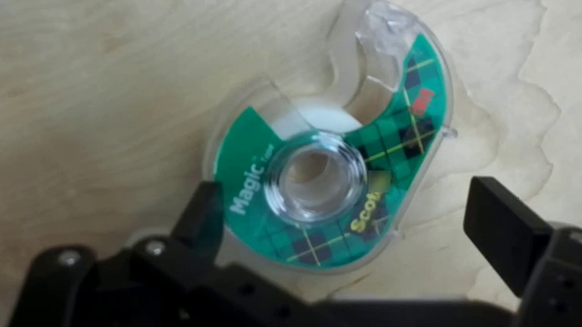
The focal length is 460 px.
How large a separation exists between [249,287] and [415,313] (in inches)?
1.31

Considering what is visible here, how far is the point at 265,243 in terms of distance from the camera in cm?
16.6

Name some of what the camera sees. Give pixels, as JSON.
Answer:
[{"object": "green-labelled clear plastic tape dispenser", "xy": [328, 237]}]

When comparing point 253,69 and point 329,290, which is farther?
point 329,290

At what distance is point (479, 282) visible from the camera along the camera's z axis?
0.717ft

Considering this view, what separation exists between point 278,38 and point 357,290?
0.374 ft

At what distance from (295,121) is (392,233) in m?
0.063

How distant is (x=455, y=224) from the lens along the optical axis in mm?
205

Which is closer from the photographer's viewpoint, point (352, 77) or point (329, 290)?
point (352, 77)

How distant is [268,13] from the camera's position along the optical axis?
159mm

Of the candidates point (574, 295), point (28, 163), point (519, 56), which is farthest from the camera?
point (519, 56)

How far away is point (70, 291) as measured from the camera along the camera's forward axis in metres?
0.093

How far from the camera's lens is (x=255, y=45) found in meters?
0.162

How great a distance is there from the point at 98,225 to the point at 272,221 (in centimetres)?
6.7

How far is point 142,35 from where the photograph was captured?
153 mm

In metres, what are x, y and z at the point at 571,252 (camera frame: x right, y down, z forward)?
(0.065, 0.021, 0.116)

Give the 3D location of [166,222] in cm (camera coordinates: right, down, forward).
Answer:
(-4.9, 2.3, 17.9)

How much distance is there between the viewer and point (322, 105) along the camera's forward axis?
0.544ft
